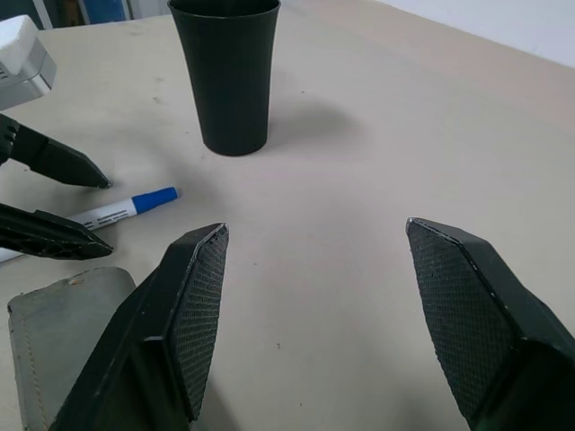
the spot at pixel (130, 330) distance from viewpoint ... 0.06m.
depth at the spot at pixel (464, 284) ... 0.07m.
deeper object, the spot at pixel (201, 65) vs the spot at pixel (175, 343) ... The spot at pixel (201, 65).
